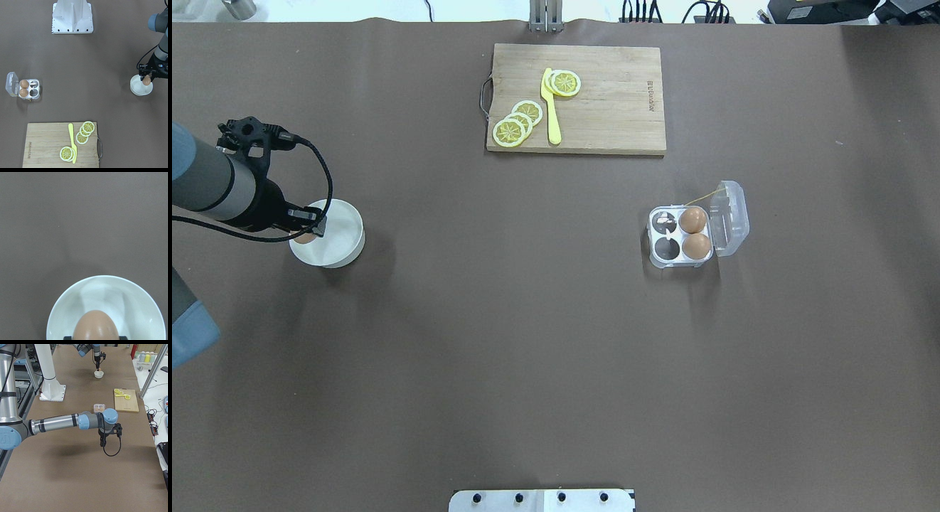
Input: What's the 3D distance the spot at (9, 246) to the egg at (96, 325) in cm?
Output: 15.6
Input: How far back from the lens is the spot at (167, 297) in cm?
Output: 21.8
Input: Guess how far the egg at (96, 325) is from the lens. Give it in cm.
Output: 15.2
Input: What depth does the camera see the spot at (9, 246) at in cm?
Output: 22.4
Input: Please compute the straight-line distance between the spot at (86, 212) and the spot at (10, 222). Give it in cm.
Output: 10.8
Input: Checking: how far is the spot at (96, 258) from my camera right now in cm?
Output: 22.4
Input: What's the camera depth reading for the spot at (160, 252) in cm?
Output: 22.6
